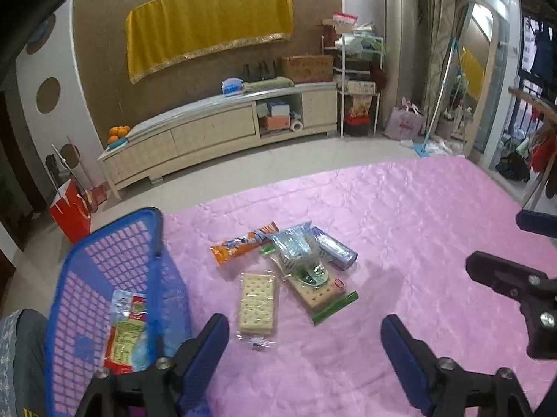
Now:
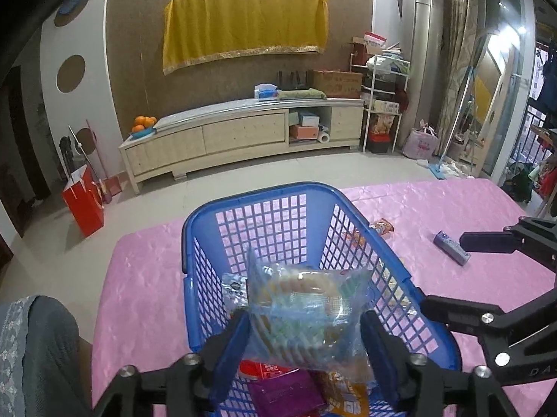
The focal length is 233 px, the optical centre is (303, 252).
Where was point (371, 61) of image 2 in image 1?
[339, 41]
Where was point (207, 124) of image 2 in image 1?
[175, 126]
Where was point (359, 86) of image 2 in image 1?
[330, 69]
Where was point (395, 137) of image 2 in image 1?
[376, 118]
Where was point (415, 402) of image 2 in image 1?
on the gripper
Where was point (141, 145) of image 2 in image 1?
[117, 154]
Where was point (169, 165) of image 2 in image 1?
[145, 171]
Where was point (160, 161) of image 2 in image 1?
[136, 168]
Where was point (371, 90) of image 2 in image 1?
[342, 71]
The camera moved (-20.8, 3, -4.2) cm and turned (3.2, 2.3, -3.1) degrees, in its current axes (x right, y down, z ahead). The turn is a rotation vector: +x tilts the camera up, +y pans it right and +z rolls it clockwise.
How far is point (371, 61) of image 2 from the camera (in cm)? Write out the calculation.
Match in image 1: (339, 41)
Lens distortion: too large to triangulate
Depth by eye ~ 116.7 cm
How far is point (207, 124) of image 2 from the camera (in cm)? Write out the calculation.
Match in image 1: (175, 126)
Lens distortion: too large to triangulate
Depth by eye ~ 118.5 cm
